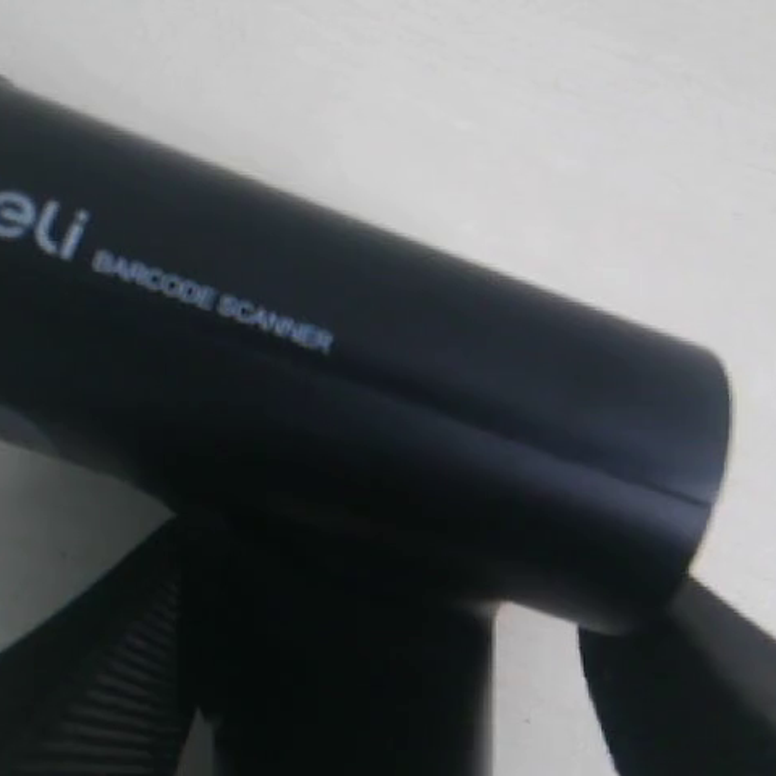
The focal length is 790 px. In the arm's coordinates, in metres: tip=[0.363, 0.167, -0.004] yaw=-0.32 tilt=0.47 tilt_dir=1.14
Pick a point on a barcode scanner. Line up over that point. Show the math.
Barcode scanner: at (278, 364)
Going straight down, the gripper lands at: (404, 579)
Gap right in the image ≈ -0.017 m
Gap up in the image ≈ 0.028 m
Image right, in the arm's axes = (cos(yaw), sin(yaw)) = (cos(-0.32), sin(-0.32)) = (0.949, -0.315)
Image up, in the arm's axes = (-sin(yaw), cos(yaw)) = (0.315, 0.949)
Move = gap right · image right + gap up · image up = -0.017 · (0.949, -0.315) + 0.028 · (0.315, 0.949) = (-0.007, 0.032) m
Target = tip + move = (0.363, 0.167) + (-0.007, 0.032) = (0.356, 0.199) m
Length of the move = √((-0.007)² + 0.032²) = 0.033 m
Lined up to begin with (within 0.02 m)? 0.033 ≥ 0.02, so no
